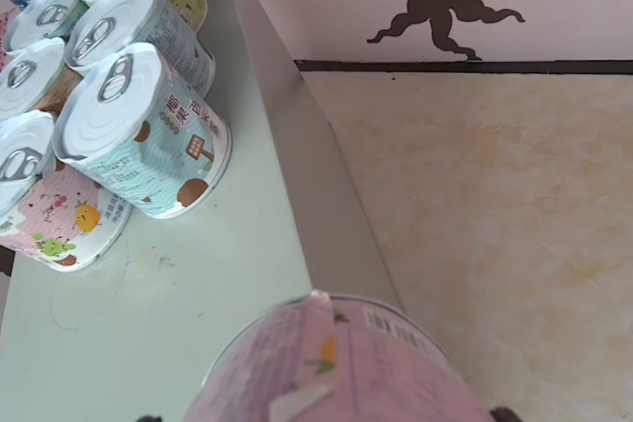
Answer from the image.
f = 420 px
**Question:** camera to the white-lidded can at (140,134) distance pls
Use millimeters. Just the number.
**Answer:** 207

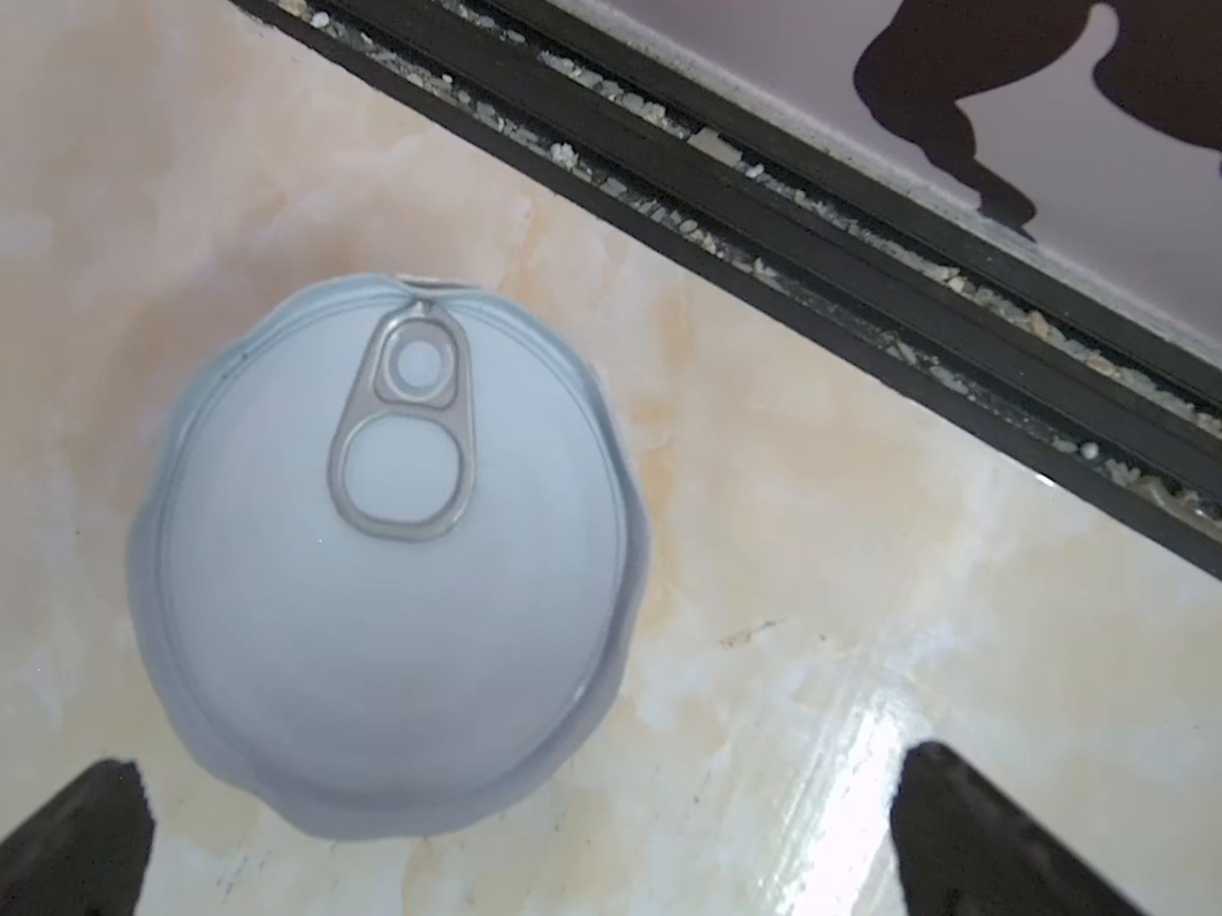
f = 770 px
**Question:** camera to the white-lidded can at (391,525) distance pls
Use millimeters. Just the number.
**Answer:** 113

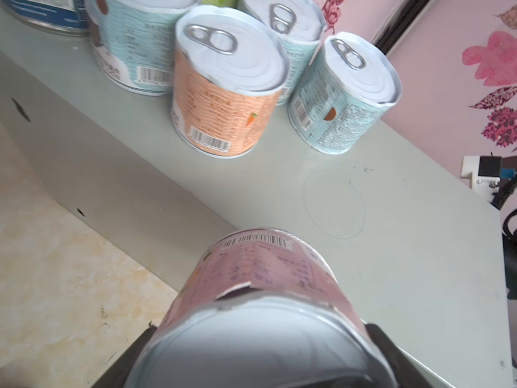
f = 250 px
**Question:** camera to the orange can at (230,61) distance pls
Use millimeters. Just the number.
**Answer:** 155

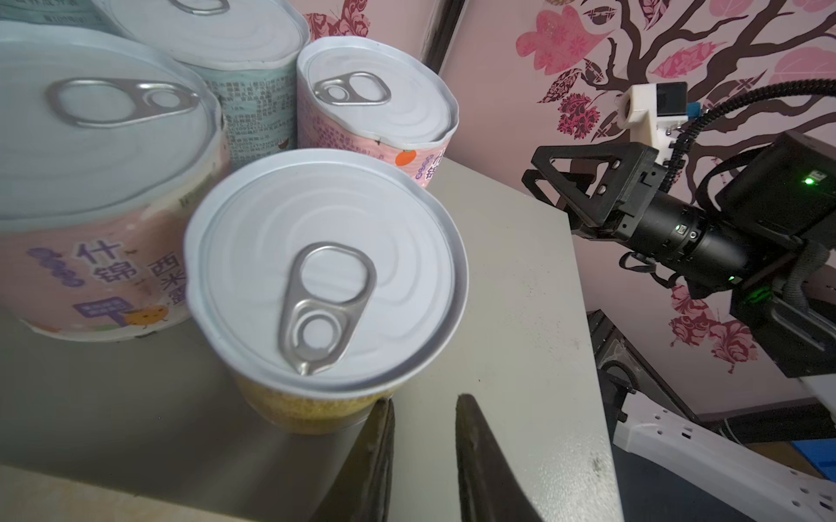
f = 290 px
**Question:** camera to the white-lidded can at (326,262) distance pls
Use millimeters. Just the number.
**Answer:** 80

